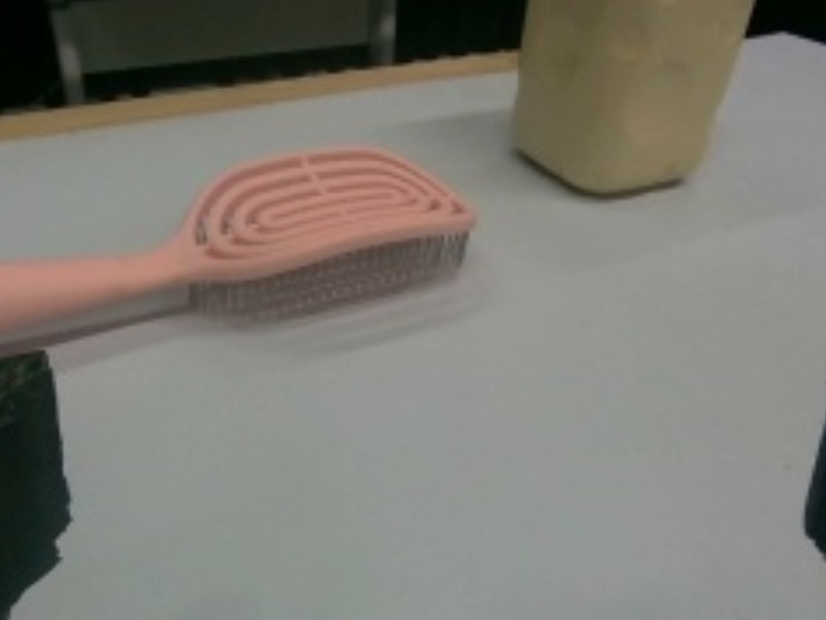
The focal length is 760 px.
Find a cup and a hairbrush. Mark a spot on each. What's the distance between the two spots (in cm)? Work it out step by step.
Cup: pixel (635, 57), depth ~ 33.5 cm
Hairbrush: pixel (201, 253), depth ~ 27.8 cm
Offset in the image plane ~ 20.3 cm
Depth offset = 33.5 - 27.8 = 5.7 cm
Straight-line distance = sqrt(offset in the image plane**2 + depth offset**2) = sqrt(20.3**2 + 5.7**2) = 21.1 cm
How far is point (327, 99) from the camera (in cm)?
48.5
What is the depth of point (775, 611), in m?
0.20
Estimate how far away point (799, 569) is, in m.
0.21
